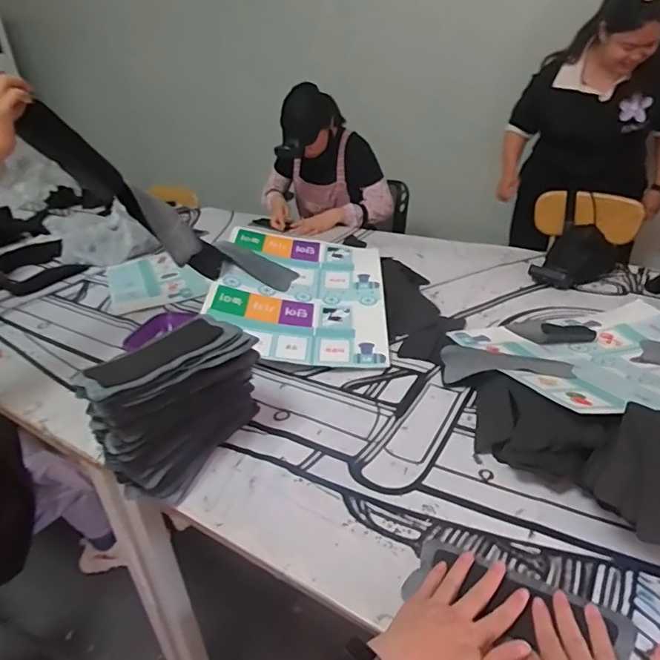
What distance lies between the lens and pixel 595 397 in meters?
0.74

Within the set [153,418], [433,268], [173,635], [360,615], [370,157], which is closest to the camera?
[360,615]

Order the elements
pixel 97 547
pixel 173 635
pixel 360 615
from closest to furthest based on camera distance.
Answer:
1. pixel 360 615
2. pixel 173 635
3. pixel 97 547

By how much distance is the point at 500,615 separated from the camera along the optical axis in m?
0.52

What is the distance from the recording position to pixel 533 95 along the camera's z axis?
6.434 feet

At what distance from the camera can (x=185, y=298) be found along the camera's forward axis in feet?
4.61

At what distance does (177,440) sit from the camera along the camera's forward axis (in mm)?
737

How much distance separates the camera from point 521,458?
27.81 inches

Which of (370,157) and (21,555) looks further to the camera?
(370,157)

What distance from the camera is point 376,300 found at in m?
1.15

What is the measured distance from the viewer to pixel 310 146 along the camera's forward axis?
1.75m

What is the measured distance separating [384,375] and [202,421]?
14.38 inches

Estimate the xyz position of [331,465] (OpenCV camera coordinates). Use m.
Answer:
(0.003, 0.209, 0.759)

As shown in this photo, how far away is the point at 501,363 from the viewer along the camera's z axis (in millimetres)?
901

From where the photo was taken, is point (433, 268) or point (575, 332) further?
point (433, 268)

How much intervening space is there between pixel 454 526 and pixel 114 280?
1.32 meters

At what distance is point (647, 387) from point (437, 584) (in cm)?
51.8

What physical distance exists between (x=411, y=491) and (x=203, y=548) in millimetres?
1048

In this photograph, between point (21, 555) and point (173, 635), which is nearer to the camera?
point (173, 635)

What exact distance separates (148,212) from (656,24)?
1675mm

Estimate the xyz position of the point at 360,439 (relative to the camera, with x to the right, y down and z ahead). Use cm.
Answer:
(5.0, 17.9, 80.7)

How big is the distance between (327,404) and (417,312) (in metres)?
0.37

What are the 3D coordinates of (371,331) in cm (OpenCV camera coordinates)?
(8.8, 0.4, 105.2)
